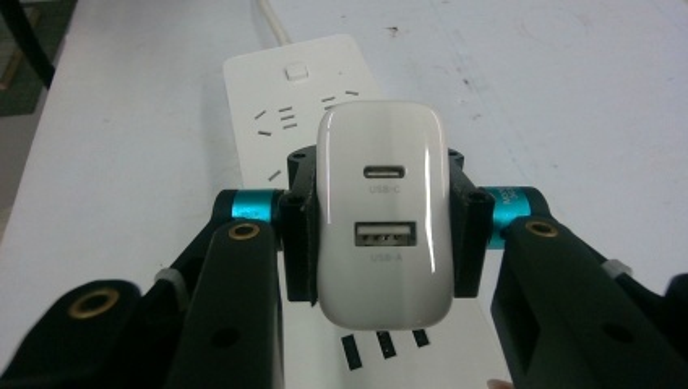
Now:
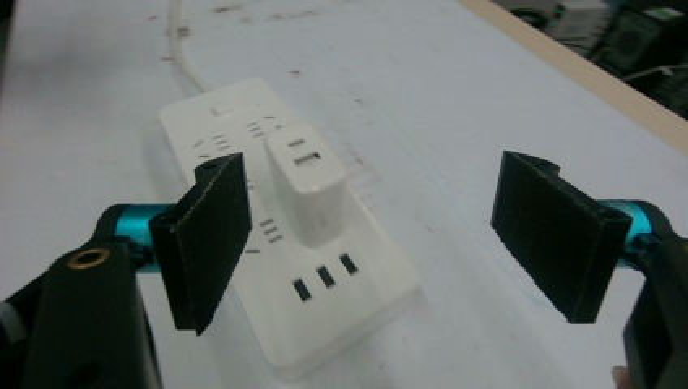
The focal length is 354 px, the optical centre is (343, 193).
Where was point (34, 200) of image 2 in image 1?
[86, 144]
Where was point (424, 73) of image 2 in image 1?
[562, 56]
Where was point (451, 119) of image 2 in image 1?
[589, 129]
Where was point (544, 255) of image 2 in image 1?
on the gripper
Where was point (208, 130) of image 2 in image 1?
[275, 98]
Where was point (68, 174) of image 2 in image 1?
[123, 119]
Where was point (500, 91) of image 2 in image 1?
[670, 98]
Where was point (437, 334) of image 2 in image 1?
out of view
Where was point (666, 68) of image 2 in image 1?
out of view
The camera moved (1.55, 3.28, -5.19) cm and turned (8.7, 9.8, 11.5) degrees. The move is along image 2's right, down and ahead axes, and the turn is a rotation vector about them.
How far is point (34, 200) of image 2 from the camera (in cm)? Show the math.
Match in image 1: (86, 144)
Lens distortion: small
With the camera's turn undone = (86, 144) rotated by (-8.7, -9.8, -11.5) degrees = (-21, 262)
Shift in y = 262 - 200 = 62 px
Pixels from centre = 262 - 193 = 69 px
Depth = (focal length * move down - pixels from centre * move ahead) / shift = (354 * 3.28 - 69 * (-5.19)) / 62 = (1161.12 - (-358.11)) / 62 = 1519.23 / 62 = 24.5 cm
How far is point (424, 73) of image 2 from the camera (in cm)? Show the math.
Match in image 1: (562, 56)
Lens distortion: small
With the camera's turn undone = (562, 56) rotated by (-8.7, -9.8, -11.5) degrees = (456, 93)
Shift in x = 456 - 424 = 32 px
Pixels from centre = 456 - 343 = 113 px
Depth = (focal length * move right - pixels from centre * move ahead) / shift = (354 * 1.55 - 113 * (-5.19)) / 32 = (548.7 - (-586.47)) / 32 = 1135.17 / 32 = 35.5 cm
